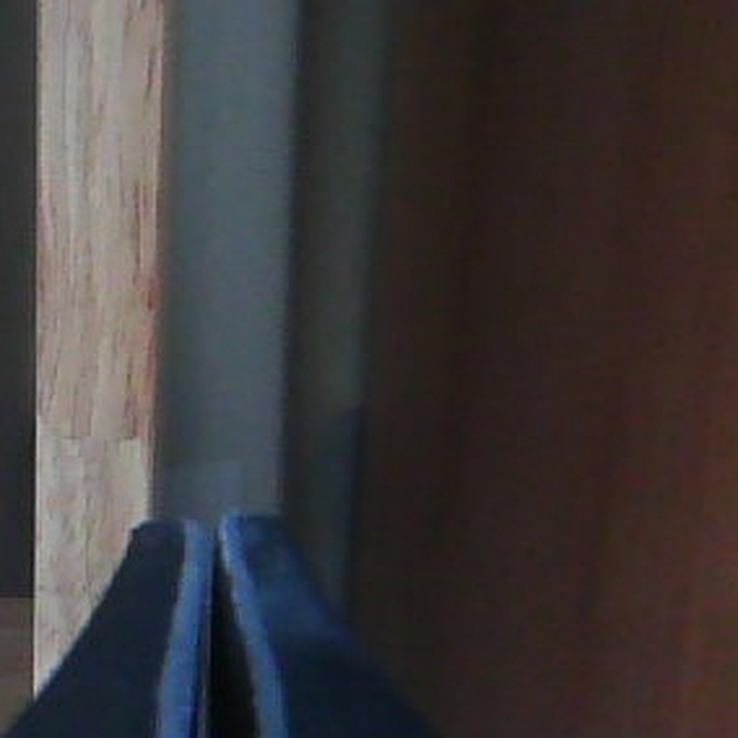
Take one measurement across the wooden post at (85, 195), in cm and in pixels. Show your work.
Actual span: about 2.2 cm
Endpoints: (38, 195), (160, 196)
Span in the image = sqrt((160 - 38)^2 + (196 - 195)^2) = 122 px
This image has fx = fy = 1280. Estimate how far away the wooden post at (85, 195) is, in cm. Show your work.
Distance from the camera = focal length * actual span / span in the image = 1280 * 2.2 / 122 = 23.1 cm
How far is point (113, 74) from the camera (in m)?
0.22
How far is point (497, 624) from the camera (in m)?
0.51
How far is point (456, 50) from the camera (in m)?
0.56
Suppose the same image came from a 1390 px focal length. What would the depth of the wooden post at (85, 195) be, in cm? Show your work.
Distance from the camera = focal length * actual span / span in the image = 1390 * 2.2 / 122 = 25.1 cm
